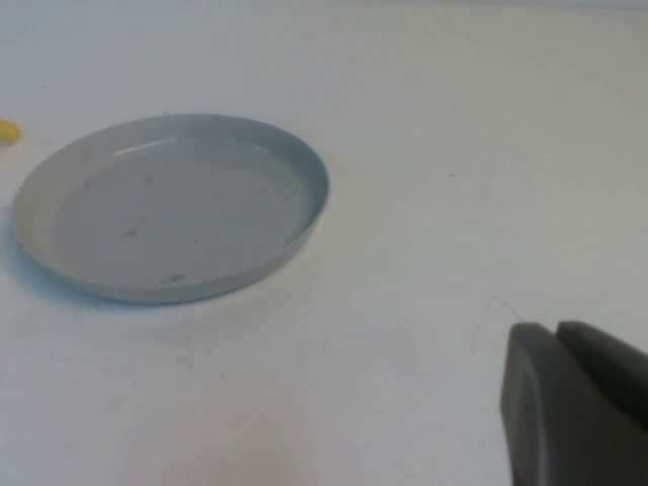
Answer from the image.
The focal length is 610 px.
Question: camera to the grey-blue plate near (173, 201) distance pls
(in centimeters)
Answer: It's about 39.2 centimeters away.

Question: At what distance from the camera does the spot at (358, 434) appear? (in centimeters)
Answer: It's about 27.4 centimeters away.

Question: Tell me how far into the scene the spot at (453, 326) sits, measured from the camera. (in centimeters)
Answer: I'd estimate 32.7 centimeters.

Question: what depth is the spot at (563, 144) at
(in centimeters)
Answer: I'd say 47.9 centimeters.

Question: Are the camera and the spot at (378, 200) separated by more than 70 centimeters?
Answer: no

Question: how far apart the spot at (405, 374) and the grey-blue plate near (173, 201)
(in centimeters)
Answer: Straight line: 18.7 centimeters.

